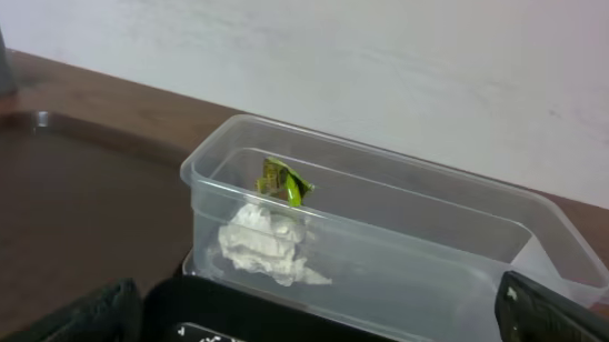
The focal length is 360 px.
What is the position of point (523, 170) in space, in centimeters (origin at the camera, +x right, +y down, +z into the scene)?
(35.9, -0.1, 58.0)

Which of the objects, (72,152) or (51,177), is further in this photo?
(72,152)

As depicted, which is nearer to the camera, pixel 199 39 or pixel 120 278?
pixel 120 278

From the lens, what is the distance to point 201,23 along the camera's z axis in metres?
0.582

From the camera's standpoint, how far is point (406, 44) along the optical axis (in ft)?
1.753

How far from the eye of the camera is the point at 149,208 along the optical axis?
1.192 feet

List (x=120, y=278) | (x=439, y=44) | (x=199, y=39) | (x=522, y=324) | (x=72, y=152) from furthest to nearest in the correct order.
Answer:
(x=199, y=39), (x=439, y=44), (x=72, y=152), (x=120, y=278), (x=522, y=324)

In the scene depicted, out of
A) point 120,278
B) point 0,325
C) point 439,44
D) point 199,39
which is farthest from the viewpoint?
point 199,39

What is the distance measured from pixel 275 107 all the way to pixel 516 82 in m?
0.376

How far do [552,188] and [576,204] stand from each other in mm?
43

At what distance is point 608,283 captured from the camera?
0.790 feet

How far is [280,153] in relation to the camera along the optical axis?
14.07 inches

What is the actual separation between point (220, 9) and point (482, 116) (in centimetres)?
44.2

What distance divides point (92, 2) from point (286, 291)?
595mm

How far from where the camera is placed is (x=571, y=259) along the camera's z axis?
0.929ft

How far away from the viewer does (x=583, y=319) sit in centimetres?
6.6

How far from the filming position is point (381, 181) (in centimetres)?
35.6

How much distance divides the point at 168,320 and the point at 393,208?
0.751 feet

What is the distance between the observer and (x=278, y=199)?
0.243m

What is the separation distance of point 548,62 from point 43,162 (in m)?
0.656

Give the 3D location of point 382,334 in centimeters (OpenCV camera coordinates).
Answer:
(6.2, 12.9, 28.0)

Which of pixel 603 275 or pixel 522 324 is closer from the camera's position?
pixel 522 324

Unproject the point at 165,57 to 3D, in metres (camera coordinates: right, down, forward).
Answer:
(-0.237, -0.194, 0.618)
